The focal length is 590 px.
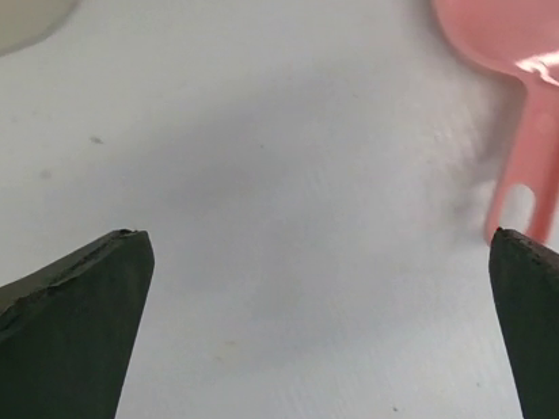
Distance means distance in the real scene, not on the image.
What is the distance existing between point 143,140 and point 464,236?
177mm

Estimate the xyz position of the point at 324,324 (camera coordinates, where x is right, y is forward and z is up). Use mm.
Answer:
(25, 314, -60)

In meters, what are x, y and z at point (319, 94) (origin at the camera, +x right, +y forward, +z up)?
(0.021, 0.302, 0.060)

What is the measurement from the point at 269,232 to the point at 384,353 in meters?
0.087

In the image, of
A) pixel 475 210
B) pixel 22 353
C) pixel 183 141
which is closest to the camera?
pixel 22 353

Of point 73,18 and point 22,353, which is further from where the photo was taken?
point 73,18

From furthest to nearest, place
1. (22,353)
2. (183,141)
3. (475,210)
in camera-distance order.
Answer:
(183,141)
(475,210)
(22,353)

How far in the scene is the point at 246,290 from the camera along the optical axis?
320mm

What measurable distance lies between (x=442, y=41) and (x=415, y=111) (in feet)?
0.125

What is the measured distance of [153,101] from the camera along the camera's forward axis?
319 millimetres

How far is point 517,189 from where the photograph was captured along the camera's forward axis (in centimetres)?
28.8

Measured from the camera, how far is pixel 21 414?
9.4 centimetres

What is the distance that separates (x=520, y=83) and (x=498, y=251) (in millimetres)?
177

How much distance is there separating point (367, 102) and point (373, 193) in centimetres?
4.7

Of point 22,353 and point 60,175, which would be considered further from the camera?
point 60,175

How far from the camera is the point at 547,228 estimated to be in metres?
0.281

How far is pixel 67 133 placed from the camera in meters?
0.331

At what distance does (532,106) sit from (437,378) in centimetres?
14.7

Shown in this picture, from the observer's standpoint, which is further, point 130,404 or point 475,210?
point 130,404

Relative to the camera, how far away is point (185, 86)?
0.315 m

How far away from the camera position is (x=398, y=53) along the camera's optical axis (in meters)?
0.293

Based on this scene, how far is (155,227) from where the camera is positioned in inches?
12.85

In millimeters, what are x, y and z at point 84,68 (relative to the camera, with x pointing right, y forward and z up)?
(-106, 325, 77)
